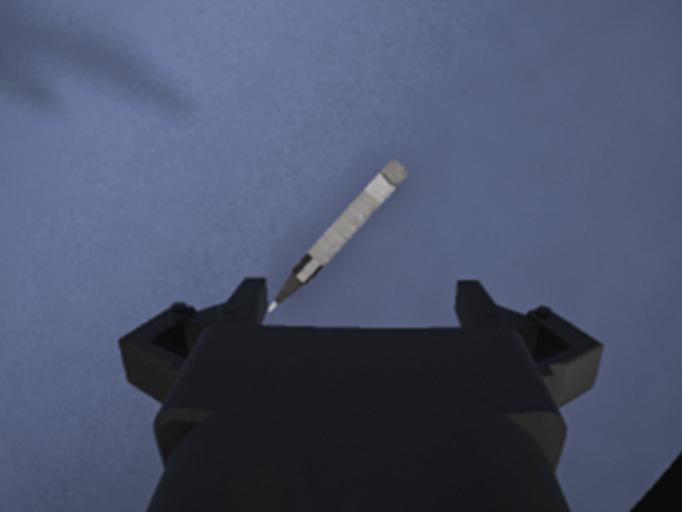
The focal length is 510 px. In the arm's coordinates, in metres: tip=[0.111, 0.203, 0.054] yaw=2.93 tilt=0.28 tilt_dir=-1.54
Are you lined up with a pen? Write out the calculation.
Pen: at (342, 229)
Going straight down, the gripper lands at: (374, 263)
Error right in the picture ~ -0.015 m
Error up in the picture ~ 0.017 m
Picture right, in the arm's axes = (cos(yaw), sin(yaw)) = (cos(2.93), sin(2.93)) = (-0.978, 0.210)
Picture up, in the arm's axes = (-sin(yaw), cos(yaw)) = (-0.210, -0.978)
Move = error right * picture right + error up * picture up = -0.015 * (-0.978, 0.210) + 0.017 * (-0.210, -0.978) = (0.011, -0.020) m
New position = tip + move = (0.111, 0.203) + (0.011, -0.020) = (0.122, 0.183) m
Distance to move = sqrt(0.011**2 + (-0.020)**2) = 0.023 m
Lined up (within 0.02 m)? 0.023 >= 0.02, so no
